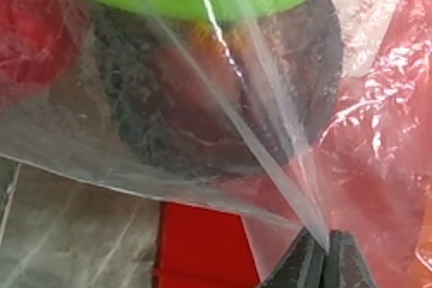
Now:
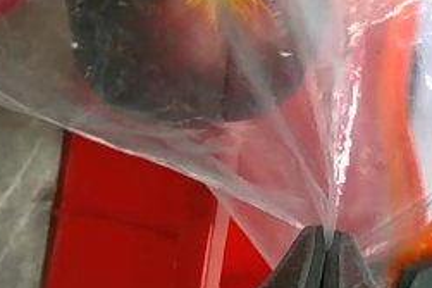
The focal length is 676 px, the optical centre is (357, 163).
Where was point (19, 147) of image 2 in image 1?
[117, 214]
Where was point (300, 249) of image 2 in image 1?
on the gripper
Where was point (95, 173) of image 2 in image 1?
[186, 233]
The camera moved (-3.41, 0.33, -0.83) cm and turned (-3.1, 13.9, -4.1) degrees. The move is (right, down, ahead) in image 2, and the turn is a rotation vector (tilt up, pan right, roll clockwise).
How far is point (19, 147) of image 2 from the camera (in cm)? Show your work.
Same point in image 1: (117, 214)
Lens distortion: small
Corrected for the turn = (117, 214) rotated by (3.1, -13.9, 4.1) degrees = (-91, 156)
Shift in x = -91 − 19 = -110 px
Pixels from centre = -91 − 357 = -448 px
Depth = (focal length × move right − pixels from centre × move ahead) / shift = (676 × (-3.41) − (-448) × (-0.83)) / (-110) = (-2305.16 − 371.84) / (-110) = -2677 / (-110) = 24.3 cm
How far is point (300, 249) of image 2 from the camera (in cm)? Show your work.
Same point in image 1: it moves with the camera, so can't triangulate
Estimated depth ≈ 12.8 cm
